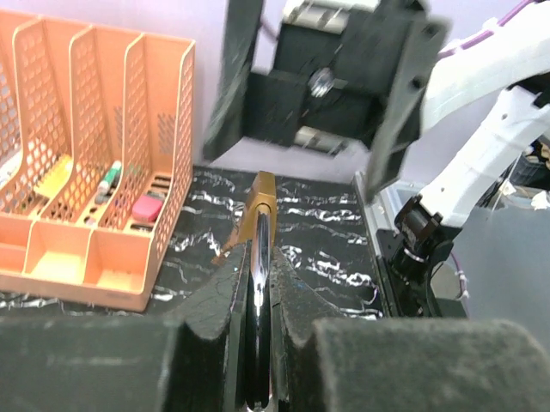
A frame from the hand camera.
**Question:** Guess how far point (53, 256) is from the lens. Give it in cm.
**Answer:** Roughly 53.1 cm

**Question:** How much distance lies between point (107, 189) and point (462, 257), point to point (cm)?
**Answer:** Roughly 67.0 cm

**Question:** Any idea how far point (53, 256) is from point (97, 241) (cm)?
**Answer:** Roughly 8.2 cm

